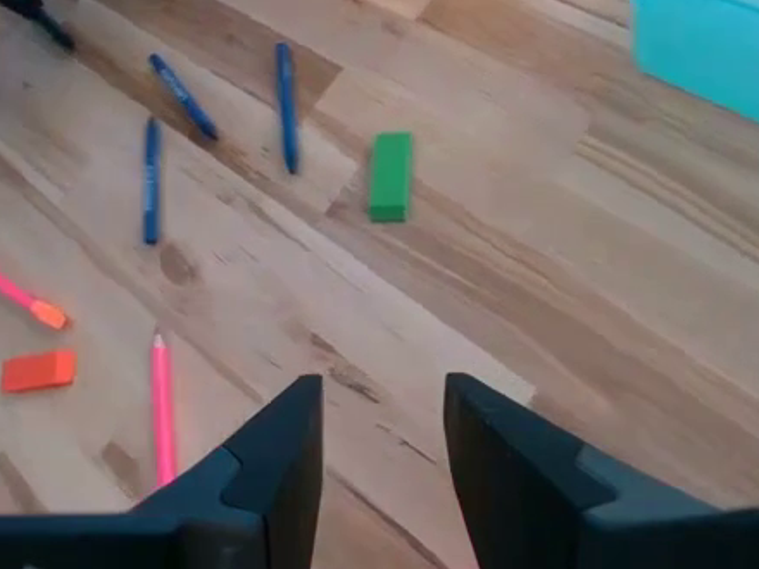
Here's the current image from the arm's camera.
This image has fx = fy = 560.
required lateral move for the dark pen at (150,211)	Left
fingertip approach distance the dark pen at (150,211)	9.7 in
